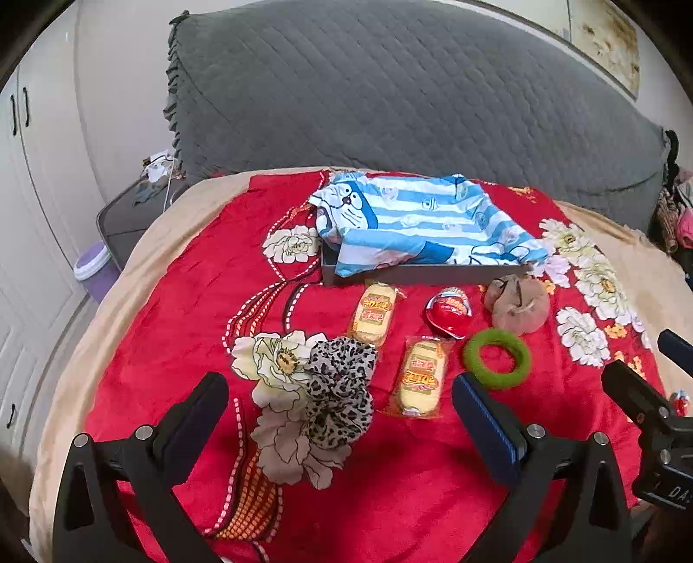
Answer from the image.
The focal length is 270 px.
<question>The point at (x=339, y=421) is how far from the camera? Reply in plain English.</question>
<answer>It's about 0.208 m away.</answer>
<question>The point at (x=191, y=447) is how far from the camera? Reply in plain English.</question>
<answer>It's about 0.069 m away.</answer>
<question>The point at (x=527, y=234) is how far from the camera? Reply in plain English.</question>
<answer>It's about 0.342 m away.</answer>
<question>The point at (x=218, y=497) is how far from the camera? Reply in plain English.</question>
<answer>It's about 0.162 m away.</answer>
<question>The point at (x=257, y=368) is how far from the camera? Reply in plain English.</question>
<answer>It's about 0.269 m away.</answer>
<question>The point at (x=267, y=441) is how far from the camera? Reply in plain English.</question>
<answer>It's about 0.210 m away.</answer>
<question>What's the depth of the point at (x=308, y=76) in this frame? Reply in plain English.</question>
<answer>Somewhere near 0.525 m.</answer>
